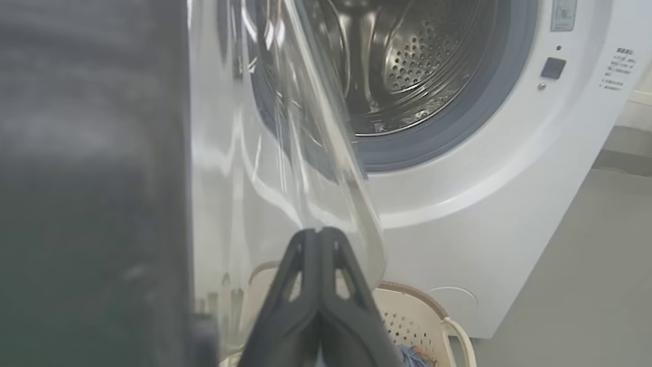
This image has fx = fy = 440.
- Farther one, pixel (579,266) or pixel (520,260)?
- Pixel (579,266) sits farther back.
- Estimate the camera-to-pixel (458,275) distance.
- Roughly 63.1 centimeters from the viewpoint.
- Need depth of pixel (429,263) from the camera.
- Depth: 61.8 centimeters.
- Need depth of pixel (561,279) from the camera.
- It's roughly 89.6 centimeters from the lens.
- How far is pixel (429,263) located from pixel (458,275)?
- It's about 4.9 centimeters.
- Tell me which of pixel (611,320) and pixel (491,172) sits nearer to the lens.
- It looks like pixel (491,172) is nearer.
